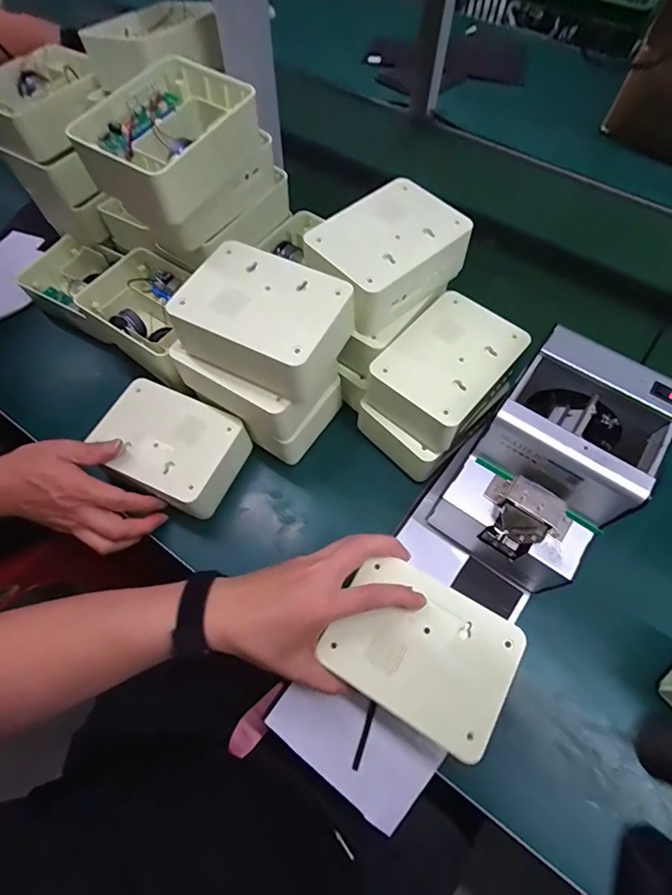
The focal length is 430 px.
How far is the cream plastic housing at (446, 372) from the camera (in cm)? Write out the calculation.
Endpoints: (484, 307), (394, 425)
True size ~ 15.0 cm
Size in the image = sqrt((484 - 394)**2 + (425 - 307)**2) = 148 px
Depth = focal length * true size / size in the image = 430 * 15.0 / 148 = 43.6 cm
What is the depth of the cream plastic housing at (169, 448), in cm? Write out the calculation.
Endpoints: (109, 410), (235, 479)
True size ~ 15.6 cm
Size in the image = sqrt((235 - 109)**2 + (479 - 410)**2) = 144 px
Depth = focal length * true size / size in the image = 430 * 15.6 / 144 = 46.6 cm
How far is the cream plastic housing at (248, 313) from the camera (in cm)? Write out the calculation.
Endpoints: (169, 300), (337, 371)
True size ~ 16.9 cm
Size in the image = sqrt((337 - 169)**2 + (371 - 300)**2) = 182 px
Depth = focal length * true size / size in the image = 430 * 16.9 / 182 = 39.9 cm
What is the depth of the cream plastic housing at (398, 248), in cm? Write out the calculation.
Endpoints: (354, 312), (473, 224)
True size ~ 14.8 cm
Size in the image = sqrt((473 - 354)**2 + (312 - 224)**2) = 148 px
Depth = focal length * true size / size in the image = 430 * 14.8 / 148 = 43.0 cm
